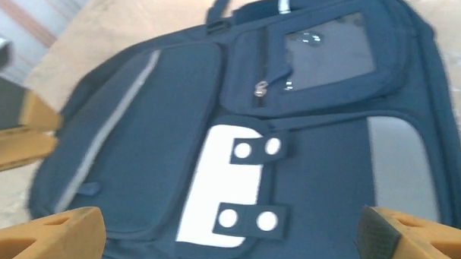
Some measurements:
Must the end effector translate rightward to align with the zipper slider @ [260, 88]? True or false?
True

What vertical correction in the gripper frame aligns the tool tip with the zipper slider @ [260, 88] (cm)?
Down 4.0 cm

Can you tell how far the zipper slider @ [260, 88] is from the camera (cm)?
29.9 cm

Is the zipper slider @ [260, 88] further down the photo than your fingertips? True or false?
False

